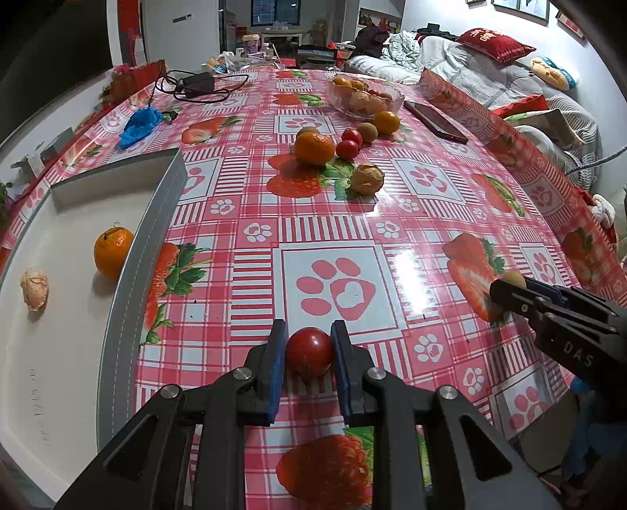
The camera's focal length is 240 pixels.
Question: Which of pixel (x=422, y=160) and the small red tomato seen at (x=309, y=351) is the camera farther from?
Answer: Pixel (x=422, y=160)

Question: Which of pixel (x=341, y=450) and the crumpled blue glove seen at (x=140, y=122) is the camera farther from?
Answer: The crumpled blue glove seen at (x=140, y=122)

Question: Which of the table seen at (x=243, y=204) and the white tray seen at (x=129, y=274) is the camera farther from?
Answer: The table

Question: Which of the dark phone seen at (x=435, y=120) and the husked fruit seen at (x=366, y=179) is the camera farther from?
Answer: The dark phone

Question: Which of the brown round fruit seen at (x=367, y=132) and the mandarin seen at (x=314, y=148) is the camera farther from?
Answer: The brown round fruit

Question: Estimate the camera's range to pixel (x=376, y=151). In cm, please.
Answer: About 24.8 centimetres

